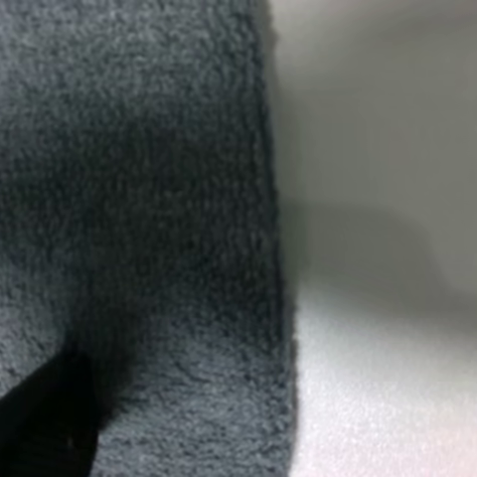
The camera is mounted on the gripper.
### is the towel at <115, 199> left of the jaws
yes

### To aim the TCP right at the towel at <115, 199>, is that up or down in the image? Answer in a sentence.
Move up in the image.

### How far off is the towel at <115, 199> from whoever took this picture (cm)? No need to be exact. Tell me briefly.
Around 10cm.

